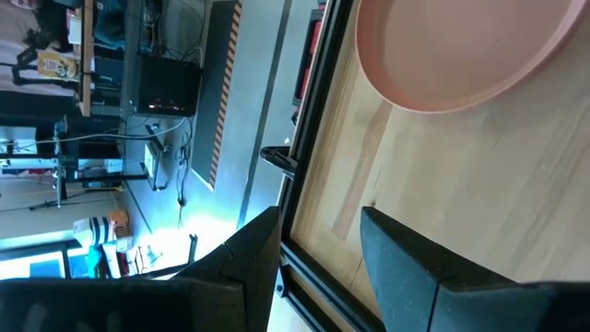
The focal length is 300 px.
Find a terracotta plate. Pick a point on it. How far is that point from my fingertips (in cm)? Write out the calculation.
Where the fingertips would meet: pixel (324, 220), depth ≈ 11.0 cm
Terracotta plate: pixel (447, 51), depth ≈ 27.0 cm
Ahead = object depth − fingertip depth = 27.0 − 11.0 = 16.0 cm
Right of the fingertips ≈ 12.8 cm
Down from the fingertips ≈ -12.6 cm
Distance = √(ahead² + right² + down²) = √(16.0² + 12.8² + (-12.6)²) = 24.1 cm
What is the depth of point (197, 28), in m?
2.729
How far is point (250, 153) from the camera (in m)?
2.133
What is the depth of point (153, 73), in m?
2.554
